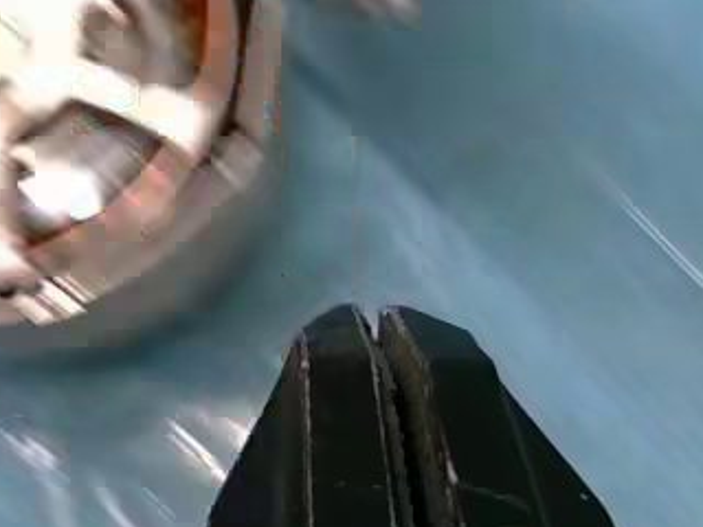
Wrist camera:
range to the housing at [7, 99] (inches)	5
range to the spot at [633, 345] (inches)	6
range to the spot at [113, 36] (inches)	6
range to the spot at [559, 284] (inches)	6
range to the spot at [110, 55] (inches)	6
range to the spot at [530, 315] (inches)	6
